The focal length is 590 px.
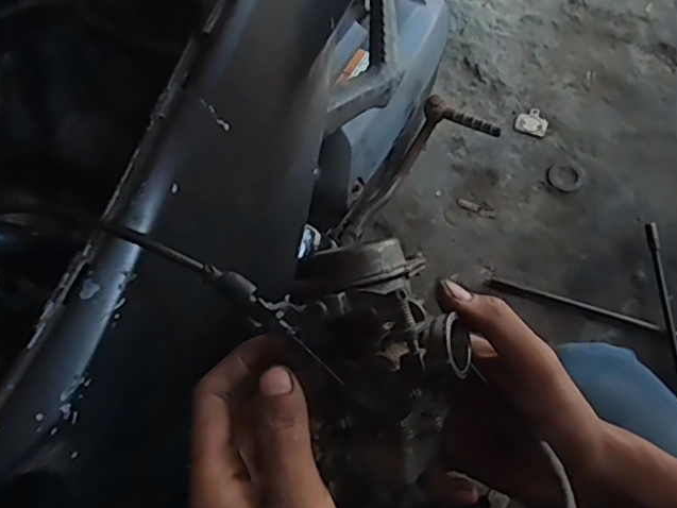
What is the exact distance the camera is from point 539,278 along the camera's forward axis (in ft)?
2.768

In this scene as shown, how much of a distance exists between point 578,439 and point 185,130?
0.840 feet

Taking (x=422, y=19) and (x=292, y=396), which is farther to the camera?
(x=422, y=19)

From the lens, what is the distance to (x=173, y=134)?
289mm

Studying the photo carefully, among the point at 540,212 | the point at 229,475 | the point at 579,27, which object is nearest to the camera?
the point at 229,475

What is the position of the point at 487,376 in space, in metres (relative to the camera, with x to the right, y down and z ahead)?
(0.084, 0.069, 0.329)

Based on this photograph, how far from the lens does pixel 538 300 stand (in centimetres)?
83.2

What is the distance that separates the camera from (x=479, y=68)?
100.9 centimetres

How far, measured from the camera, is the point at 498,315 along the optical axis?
11.93 inches

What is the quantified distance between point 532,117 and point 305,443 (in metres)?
0.830

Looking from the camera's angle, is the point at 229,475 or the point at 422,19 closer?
the point at 229,475

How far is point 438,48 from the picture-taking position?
0.651 metres

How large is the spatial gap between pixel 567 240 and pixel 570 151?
15.8cm

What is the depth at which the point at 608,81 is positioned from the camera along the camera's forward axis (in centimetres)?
97.6

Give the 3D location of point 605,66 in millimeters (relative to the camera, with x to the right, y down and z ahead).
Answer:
(465, -326, 996)

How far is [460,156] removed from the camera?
3.070 feet

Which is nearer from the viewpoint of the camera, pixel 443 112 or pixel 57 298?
pixel 57 298

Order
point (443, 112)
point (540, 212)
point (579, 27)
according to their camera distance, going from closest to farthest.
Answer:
1. point (443, 112)
2. point (540, 212)
3. point (579, 27)

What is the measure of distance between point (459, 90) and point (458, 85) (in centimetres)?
1.2

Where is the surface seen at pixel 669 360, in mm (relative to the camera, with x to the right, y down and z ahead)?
(441, 142, 763)

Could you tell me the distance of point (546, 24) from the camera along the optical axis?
1045mm

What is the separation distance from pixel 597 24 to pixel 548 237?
450mm

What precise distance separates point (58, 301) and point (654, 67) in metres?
1.024
